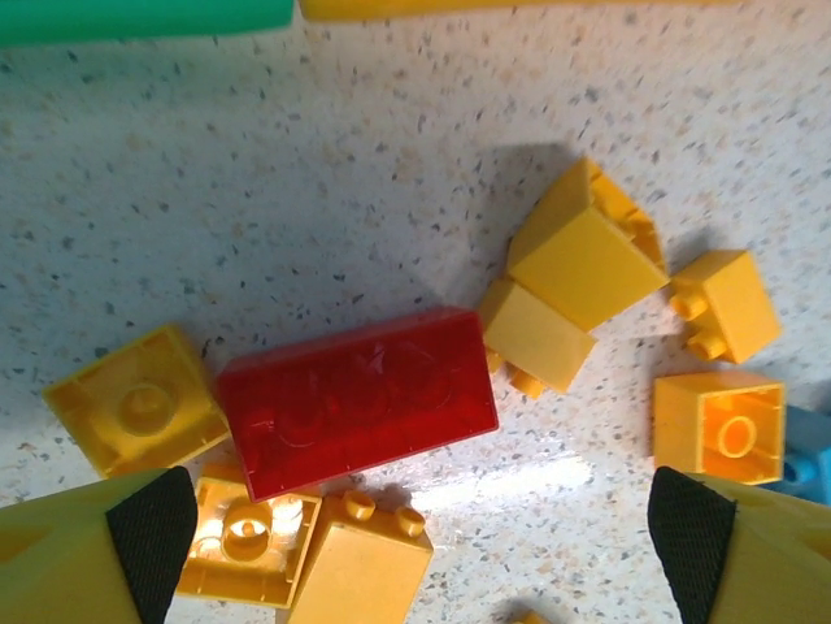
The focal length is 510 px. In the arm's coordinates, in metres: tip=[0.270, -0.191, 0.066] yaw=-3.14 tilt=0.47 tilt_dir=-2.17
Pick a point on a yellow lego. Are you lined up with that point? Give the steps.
Yellow lego: pixel (139, 410)
Spot straight below the gripper: (386, 437)
Error right in the image ≈ -0.059 m
Error up in the image ≈ 0.007 m
Image right, in the arm's axes = (cos(yaw), sin(yaw)) = (cos(-3.14), sin(-3.14)) = (-1.000, -0.002)
Image up, in the arm's axes = (-sin(yaw), cos(yaw)) = (0.002, -1.000)
Move = error right × image right + error up × image up = -0.059 × (-1.000, -0.002) + 0.007 × (0.002, -1.000) = (0.059, -0.007) m
Target = tip + move = (0.270, -0.191) + (0.059, -0.007) = (0.329, -0.198) m
Length of the move = √(0.059² + (-0.007)²) = 0.059 m
Lined up (within 0.02 m)? 0.059 ≥ 0.02, so no
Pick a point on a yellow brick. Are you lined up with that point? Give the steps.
Yellow brick: pixel (584, 252)
Spot straight below the gripper: (386, 437)
Error right in the image ≈ 0.051 m
Error up in the image ≈ 0.046 m
Image right, in the arm's axes = (cos(yaw), sin(yaw)) = (cos(-3.14), sin(-3.14)) = (-1.000, -0.002)
Image up, in the arm's axes = (-sin(yaw), cos(yaw)) = (0.002, -1.000)
Move = error right × image right + error up × image up = 0.051 × (-1.000, -0.002) + 0.046 × (0.002, -1.000) = (-0.051, -0.046) m
Target = tip + move = (0.270, -0.191) + (-0.051, -0.046) = (0.219, -0.237) m
Length of the move = √((-0.051)² + (-0.046)²) = 0.069 m
Lined up (within 0.02 m)? 0.069 ≥ 0.02, so no
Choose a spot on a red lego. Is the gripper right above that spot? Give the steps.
Red lego: pixel (333, 406)
Spot straight below the gripper: (386, 437)
Error right in the image ≈ -0.013 m
Error up in the image ≈ 0.009 m
Image right, in the arm's axes = (cos(yaw), sin(yaw)) = (cos(-3.14), sin(-3.14)) = (-1.000, -0.002)
Image up, in the arm's axes = (-sin(yaw), cos(yaw)) = (0.002, -1.000)
Move = error right × image right + error up × image up = -0.013 × (-1.000, -0.002) + 0.009 × (0.002, -1.000) = (0.013, -0.009) m
Target = tip + move = (0.270, -0.191) + (0.013, -0.009) = (0.283, -0.200) m
Length of the move = √(0.013² + (-0.009)²) = 0.016 m
Lined up (within 0.02 m)? 0.016 < 0.02, so yes
